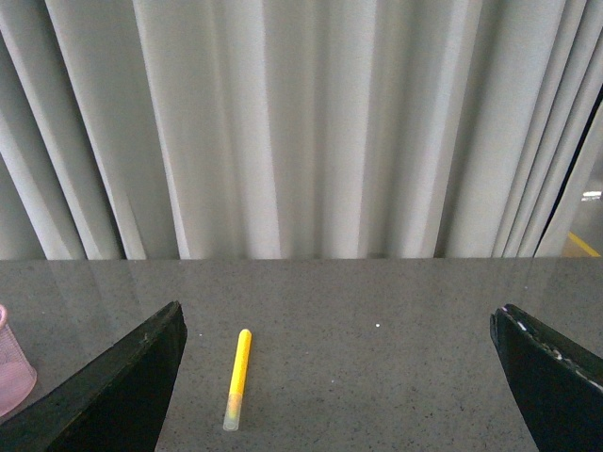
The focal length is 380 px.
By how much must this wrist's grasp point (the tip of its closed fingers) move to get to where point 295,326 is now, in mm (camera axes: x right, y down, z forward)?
(-17, 111, 422)

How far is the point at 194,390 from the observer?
43.1 centimetres

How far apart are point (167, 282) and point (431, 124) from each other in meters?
0.48

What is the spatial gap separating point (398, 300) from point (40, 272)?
2.003 ft

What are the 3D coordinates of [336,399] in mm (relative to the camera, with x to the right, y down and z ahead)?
(39, 189, 418)

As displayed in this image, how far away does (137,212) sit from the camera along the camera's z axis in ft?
2.16

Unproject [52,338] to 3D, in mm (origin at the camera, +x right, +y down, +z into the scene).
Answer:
(-344, 149, 511)

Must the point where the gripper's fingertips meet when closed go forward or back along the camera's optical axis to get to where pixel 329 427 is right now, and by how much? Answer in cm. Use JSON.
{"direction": "forward", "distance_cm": 28.8}

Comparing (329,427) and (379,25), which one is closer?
(329,427)

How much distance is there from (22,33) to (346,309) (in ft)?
1.87

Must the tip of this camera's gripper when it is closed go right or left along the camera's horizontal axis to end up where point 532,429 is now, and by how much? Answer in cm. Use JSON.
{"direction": "right", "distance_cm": 4.5}

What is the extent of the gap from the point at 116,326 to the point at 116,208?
0.21 meters

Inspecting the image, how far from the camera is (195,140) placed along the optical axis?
1.962 ft

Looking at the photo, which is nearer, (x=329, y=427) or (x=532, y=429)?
(x=532, y=429)

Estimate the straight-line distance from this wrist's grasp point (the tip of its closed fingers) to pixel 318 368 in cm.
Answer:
38.5

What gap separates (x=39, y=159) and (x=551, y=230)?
0.85 meters

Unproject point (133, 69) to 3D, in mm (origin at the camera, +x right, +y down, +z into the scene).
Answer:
(-252, -242, 557)

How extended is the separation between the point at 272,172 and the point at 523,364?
53.0cm

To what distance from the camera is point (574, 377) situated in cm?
7.2

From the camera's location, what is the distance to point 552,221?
63.5 cm

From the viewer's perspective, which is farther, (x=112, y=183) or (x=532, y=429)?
(x=112, y=183)

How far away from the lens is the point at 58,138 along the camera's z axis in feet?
1.82

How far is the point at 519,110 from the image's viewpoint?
0.52 meters

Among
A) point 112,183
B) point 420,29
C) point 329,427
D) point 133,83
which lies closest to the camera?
point 329,427

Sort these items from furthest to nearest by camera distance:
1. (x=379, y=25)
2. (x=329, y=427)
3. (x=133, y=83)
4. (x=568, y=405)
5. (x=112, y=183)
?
(x=112, y=183) → (x=133, y=83) → (x=379, y=25) → (x=329, y=427) → (x=568, y=405)

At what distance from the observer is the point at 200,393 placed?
0.43 meters

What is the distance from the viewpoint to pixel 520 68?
1.621ft
